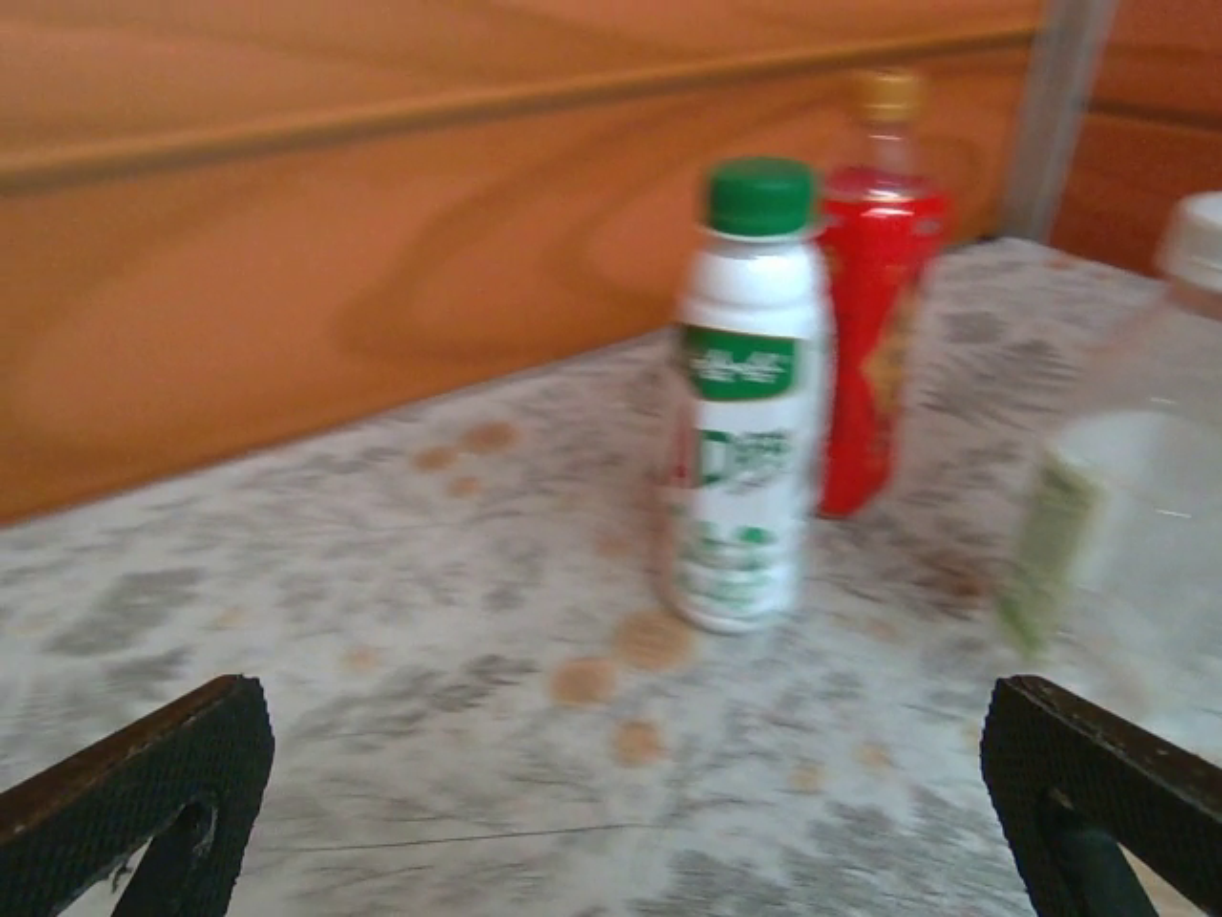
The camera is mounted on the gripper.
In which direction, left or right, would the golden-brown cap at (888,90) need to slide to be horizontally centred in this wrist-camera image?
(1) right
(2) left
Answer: 2
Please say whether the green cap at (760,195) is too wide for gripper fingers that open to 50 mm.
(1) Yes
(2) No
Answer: 2
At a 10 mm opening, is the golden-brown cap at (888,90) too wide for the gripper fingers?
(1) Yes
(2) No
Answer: 1
